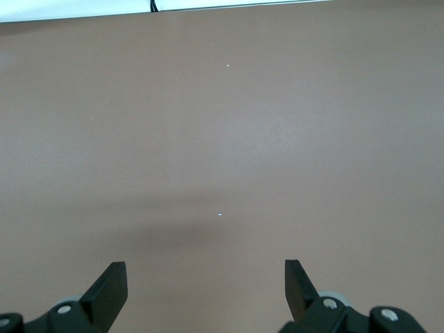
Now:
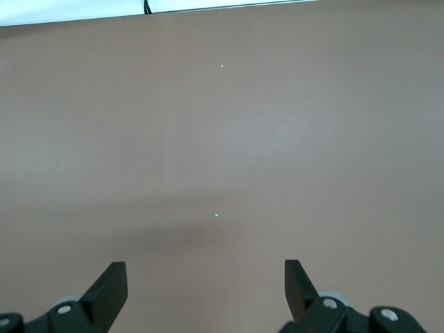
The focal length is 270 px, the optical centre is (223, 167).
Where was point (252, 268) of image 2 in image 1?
[254, 268]
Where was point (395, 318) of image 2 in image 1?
on the gripper
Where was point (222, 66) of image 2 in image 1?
[228, 65]
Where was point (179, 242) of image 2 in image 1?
[181, 240]
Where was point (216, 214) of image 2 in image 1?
[220, 214]
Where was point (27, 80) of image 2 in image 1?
[32, 77]
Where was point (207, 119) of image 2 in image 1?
[211, 118]
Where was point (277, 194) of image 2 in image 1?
[280, 194]
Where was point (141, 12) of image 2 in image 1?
[148, 10]
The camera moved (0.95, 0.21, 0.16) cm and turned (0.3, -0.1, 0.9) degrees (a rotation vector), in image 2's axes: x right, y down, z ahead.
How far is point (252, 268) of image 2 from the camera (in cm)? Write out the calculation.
Same point in image 1: (254, 268)
Lens distortion: small
With the camera's turn undone = (254, 268) rotated by (-0.3, 0.1, -0.9) degrees = (256, 269)
Parallax in x = 256 - 252 = 4 px, too small to triangulate
Estimated depth: about 63.5 cm
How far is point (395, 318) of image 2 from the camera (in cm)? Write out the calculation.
Same point in image 1: it moves with the camera, so can't triangulate
Estimated depth: about 9.2 cm
